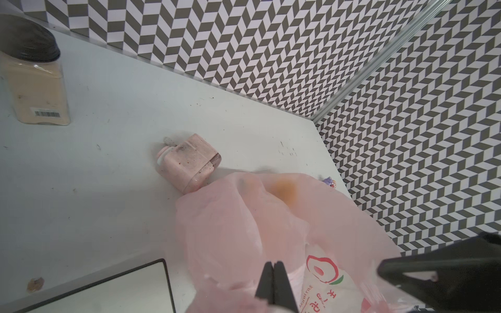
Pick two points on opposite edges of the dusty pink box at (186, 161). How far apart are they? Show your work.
Real size ≈ 8.7 cm
Edges: (169, 181), (205, 141)
Size in pixels = √((205 - 169)² + (181 - 141)²) = 54 px
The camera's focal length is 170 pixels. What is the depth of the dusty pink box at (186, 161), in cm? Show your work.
Depth = focal length · real size / size in pixels = 170 · 8.7 / 54 = 27.4 cm
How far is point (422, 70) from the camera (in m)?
0.601
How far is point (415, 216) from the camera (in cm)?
62.8
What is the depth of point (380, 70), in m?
0.688
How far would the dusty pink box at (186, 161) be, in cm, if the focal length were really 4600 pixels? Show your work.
Depth = focal length · real size / size in pixels = 4600 · 8.7 / 54 = 741.1 cm
